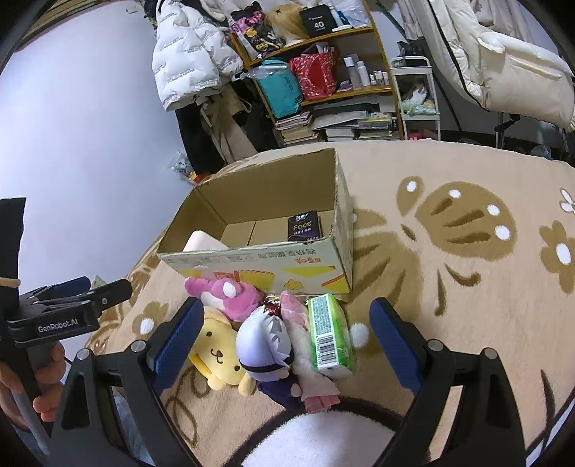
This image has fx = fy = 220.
is the surface at [335, 390] nearer to camera compared to the surface at [469, 271]
Yes.
Which is at a greater distance from the camera, the surface at [378, 352] or the surface at [392, 186]? Use a full sentence.
Comparing how far the surface at [378, 352] and the surface at [392, 186] are from the camera, the farther is the surface at [392, 186].
Let me know the depth of the surface at [287, 367]. Use cm. Use a full sentence.
From the look of it, the surface at [287, 367] is 16.5 cm from the camera.
Give me the range from the camera to the surface at [214, 95]. Use cm. Use a full sentence.
The distance from the camera to the surface at [214, 95] comes out to 98.7 cm.
Estimate how far from the lens the surface at [264, 209] is. Use cm. Use a full sentence.
Looking through the camera, the surface at [264, 209] is about 37.2 cm away.
